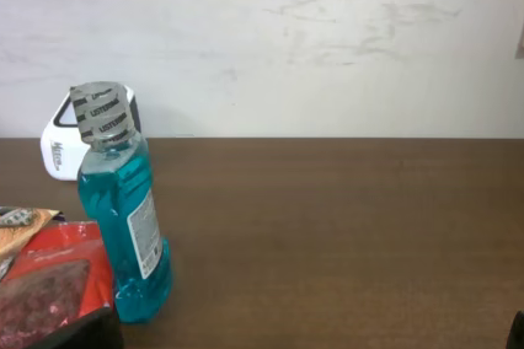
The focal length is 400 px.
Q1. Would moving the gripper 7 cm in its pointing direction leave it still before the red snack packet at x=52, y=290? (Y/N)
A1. Y

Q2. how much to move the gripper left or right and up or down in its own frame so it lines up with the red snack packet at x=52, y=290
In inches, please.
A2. It's 7.4 in to the left and 4.6 in down.

